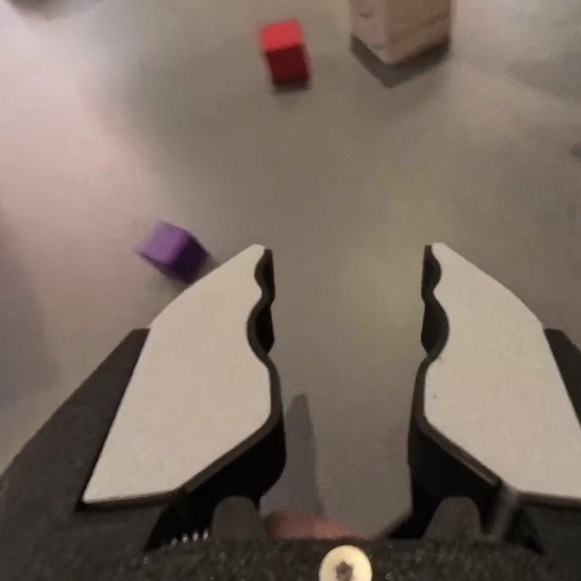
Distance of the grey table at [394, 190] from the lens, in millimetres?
~222 millimetres

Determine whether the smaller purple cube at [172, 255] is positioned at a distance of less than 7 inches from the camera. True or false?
false

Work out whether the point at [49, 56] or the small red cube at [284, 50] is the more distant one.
the point at [49, 56]

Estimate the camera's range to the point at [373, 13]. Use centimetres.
~24.7 centimetres

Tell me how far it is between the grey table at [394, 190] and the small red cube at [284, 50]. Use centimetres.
~11.6 centimetres

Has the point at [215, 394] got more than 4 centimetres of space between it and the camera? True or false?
true

